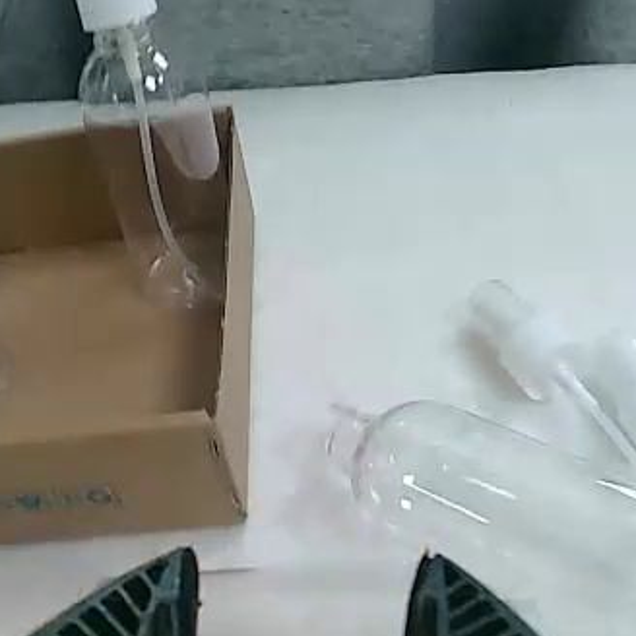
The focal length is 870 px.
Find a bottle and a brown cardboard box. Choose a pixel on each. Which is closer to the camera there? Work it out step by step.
Bottle: pixel (148, 117), depth ≈ 30.7 cm
Brown cardboard box: pixel (119, 433), depth ≈ 25.0 cm
Comparison: 25.0 < 30.7
Closer to the camera: brown cardboard box
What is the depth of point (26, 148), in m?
0.362
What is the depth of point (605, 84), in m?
0.429
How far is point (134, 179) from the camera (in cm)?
32.8
